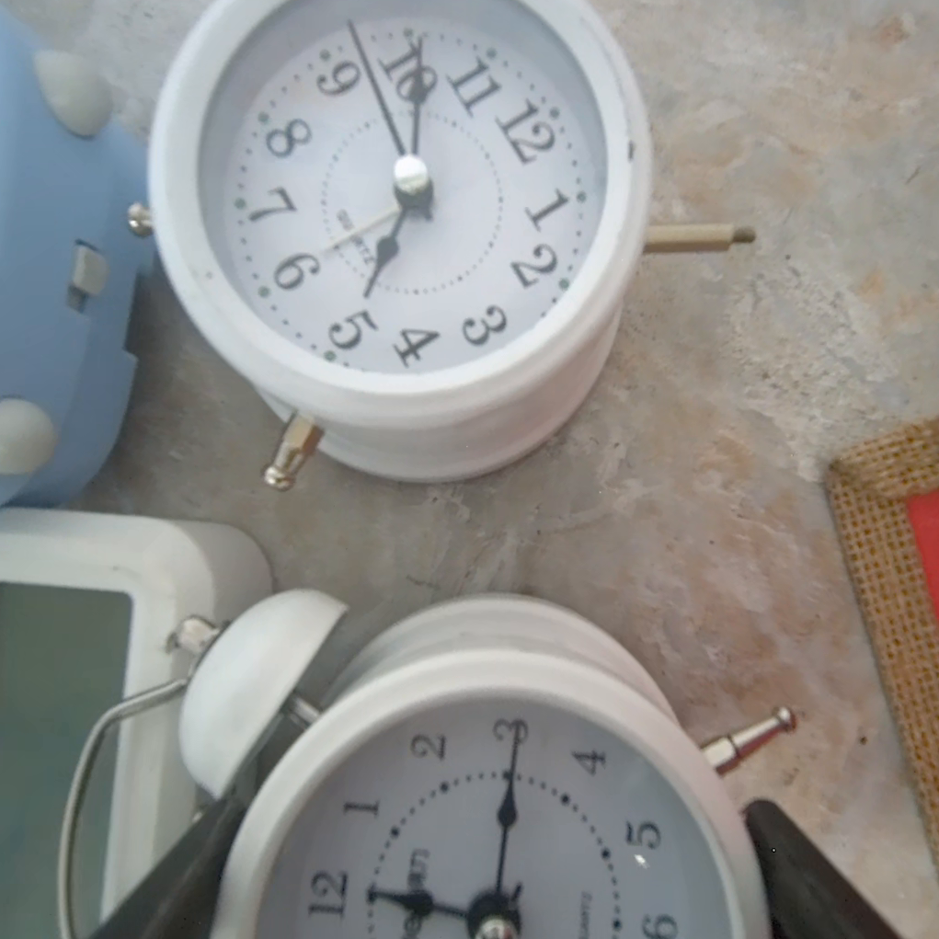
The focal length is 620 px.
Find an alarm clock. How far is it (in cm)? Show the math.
Position in the image: (406, 148)
Endpoints: (188, 314), (635, 80)
Span in pixels = sqrt((635 - 188)**2 + (314 - 80)**2) = 505 px
Real span ~ 8.0 cm
Distance = focal length * real span / span in pixels = 620 * 8.0 / 505 = 9.8 cm
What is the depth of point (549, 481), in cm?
14.2
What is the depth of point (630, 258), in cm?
10.1
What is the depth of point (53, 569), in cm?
11.1
